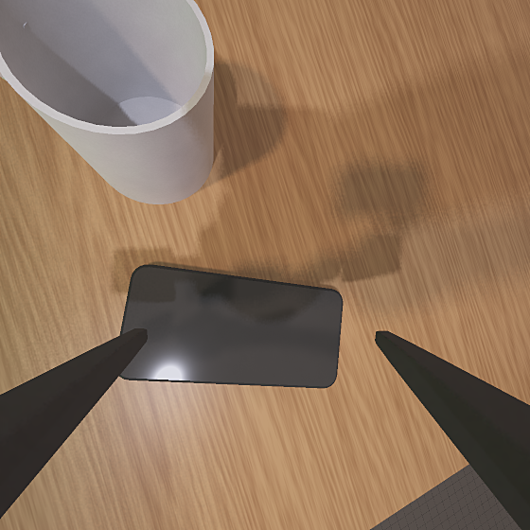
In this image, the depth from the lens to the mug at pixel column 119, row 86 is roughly 15 cm.
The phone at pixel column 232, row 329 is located 5 cm from the end effector's fingertips.
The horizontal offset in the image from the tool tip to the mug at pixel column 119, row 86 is 9 cm to the left.
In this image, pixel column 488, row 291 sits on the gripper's right.
